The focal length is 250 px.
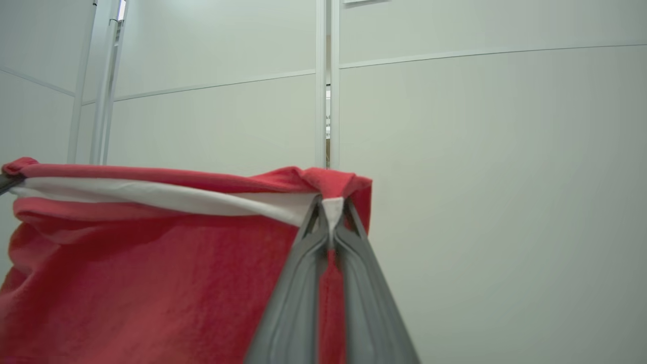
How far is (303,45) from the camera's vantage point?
0.93 metres

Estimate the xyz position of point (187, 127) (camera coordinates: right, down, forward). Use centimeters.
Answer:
(-54.9, -21.6, 100.3)

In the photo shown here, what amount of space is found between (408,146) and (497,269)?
437mm

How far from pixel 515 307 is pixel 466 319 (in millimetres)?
136

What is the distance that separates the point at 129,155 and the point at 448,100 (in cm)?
125.8

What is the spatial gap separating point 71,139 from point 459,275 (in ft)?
5.42

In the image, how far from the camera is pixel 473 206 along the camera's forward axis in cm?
73.8

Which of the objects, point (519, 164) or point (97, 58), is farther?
point (97, 58)

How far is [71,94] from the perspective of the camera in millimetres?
1092

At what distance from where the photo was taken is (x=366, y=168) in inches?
32.57

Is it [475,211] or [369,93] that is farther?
[369,93]

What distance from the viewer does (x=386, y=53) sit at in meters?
0.86

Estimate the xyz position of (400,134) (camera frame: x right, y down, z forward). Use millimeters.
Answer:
(254, -152, 816)

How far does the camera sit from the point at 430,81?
2.672 ft

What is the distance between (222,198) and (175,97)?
1124 millimetres

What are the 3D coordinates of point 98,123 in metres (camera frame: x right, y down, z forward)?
(-1.006, -0.260, 1.084)

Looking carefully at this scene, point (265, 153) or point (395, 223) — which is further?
point (265, 153)

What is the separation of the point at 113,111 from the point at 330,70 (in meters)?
0.99

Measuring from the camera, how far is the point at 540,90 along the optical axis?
738mm

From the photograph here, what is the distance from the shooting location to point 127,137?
105.8 cm

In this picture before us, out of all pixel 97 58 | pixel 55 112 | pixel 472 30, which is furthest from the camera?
pixel 97 58

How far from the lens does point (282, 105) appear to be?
92.5 cm

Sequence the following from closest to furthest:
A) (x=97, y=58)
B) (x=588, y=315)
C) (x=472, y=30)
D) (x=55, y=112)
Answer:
1. (x=588, y=315)
2. (x=472, y=30)
3. (x=55, y=112)
4. (x=97, y=58)
